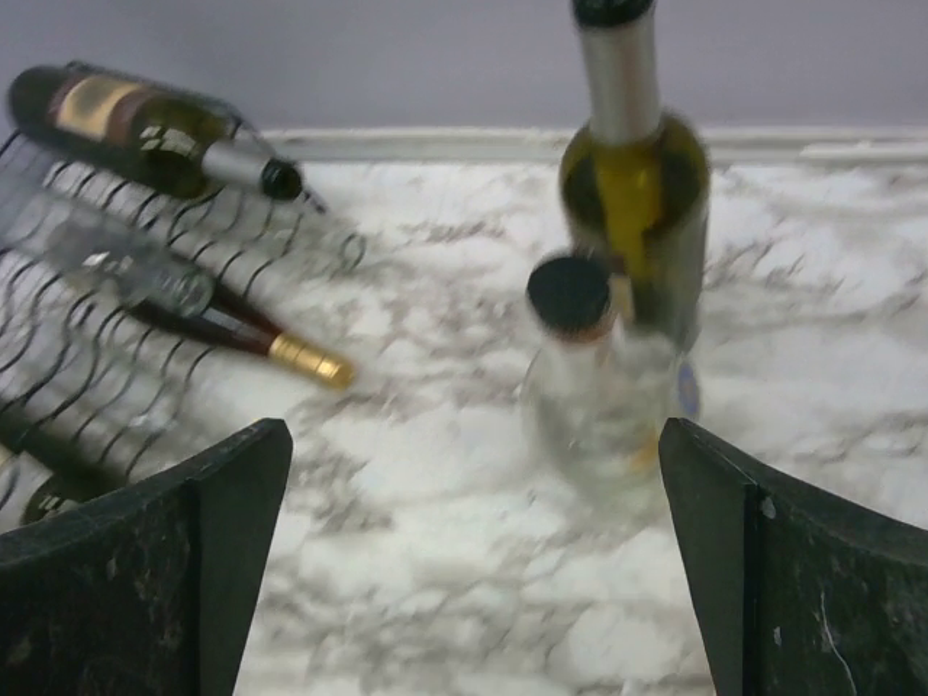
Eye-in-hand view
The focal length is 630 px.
**Question:** Is the list [the green wine bottle at [135, 129], the dark cap at [566, 286]] already sorted by image x from smallest to largest, with x growing rightward?
**Answer:** yes

**Question:** Rotate this image 180 degrees: would the gold cap at [293, 351] then appear higher than the green wine bottle at [135, 129]?
**Answer:** yes

**Question:** Would it be accurate to say the dark cap at [566, 286] is farther from the camera than the gold cap at [293, 351]?
**Answer:** no

**Question:** If the image were wrongly displayed as its mirror image, which way would one look from the dark cap at [566, 286] to find the green wine bottle at [135, 129], right or left?
**Answer:** right

**Question:** Seen from the wrist camera, if the gripper carried a box over to the gold cap at [293, 351], which way would the gripper move, left or right?
**Answer:** left

